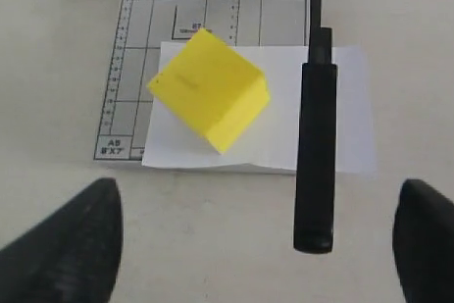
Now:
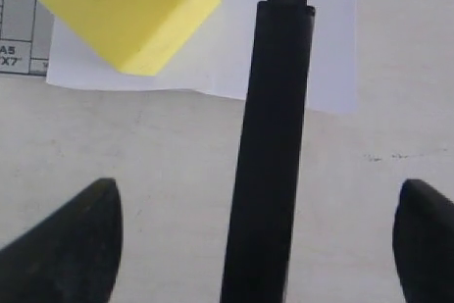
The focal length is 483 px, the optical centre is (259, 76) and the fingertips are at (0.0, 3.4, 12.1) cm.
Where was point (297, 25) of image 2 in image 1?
[329, 75]
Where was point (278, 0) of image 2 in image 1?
[316, 62]
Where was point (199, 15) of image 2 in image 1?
[256, 105]
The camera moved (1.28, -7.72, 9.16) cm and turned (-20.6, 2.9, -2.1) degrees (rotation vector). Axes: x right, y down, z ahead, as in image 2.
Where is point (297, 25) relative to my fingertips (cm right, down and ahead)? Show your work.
Same point in image 1: (329, 75)
Lens distortion: small
Corrected for the turn = (329, 75) rotated by (20.6, -2.9, 2.1) degrees = (311, -104)
Parallax in y = -104 − 25 = -129 px
Pixels from centre = -104 − 76 = -180 px
Depth = (focal length × move down − pixels from centre × move ahead) / parallax = (483 × (-7.72) − (-180) × 9.16) / (-129) = (-3728.76 − (-1648.8)) / (-129) = -2079.96 / (-129) = 16.1 cm
Right of the camera = (x − centre x) × depth / focal length = (297 − 259) × 16.1 / 483 = 1.3 cm
Down from the camera = (y − centre y) × depth / focal length = (25 − 76) × 16.1 / 483 = -1.7 cm
From the fingertips = (right, down, depth) − fingertips = (1.3, -1.7, 16.1) − (0.0, 3.4, 12.1) = (1.3, -5.1, 4.0) cm
Between the fingers? no
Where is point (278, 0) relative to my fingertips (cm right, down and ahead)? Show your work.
Same point in image 1: (316, 62)
Lens distortion: small
Corrected for the turn = (316, 62) rotated by (20.6, -2.9, 2.1) degrees = (298, -119)
Parallax in y = -119 − 0 = -119 px
Pixels from centre = -119 − 76 = -195 px
Depth = (focal length × move down − pixels from centre × move ahead) / parallax = (483 × (-7.72) − (-195) × 9.16) / (-119) = (-3728.76 − (-1786.2)) / (-119) = -1942.56 / (-119) = 16.3 cm
Right of the camera = (x − centre x) × depth / focal length = (278 − 259) × 16.3 / 483 = 0.6 cm
Down from the camera = (y − centre y) × depth / focal length = (0 − 76) × 16.3 / 483 = -2.6 cm
From the fingertips = (right, down, depth) − fingertips = (0.6, -2.6, 16.3) − (0.0, 3.4, 12.1) = (0.6, -6.0, 4.2) cm
Between the fingers? no
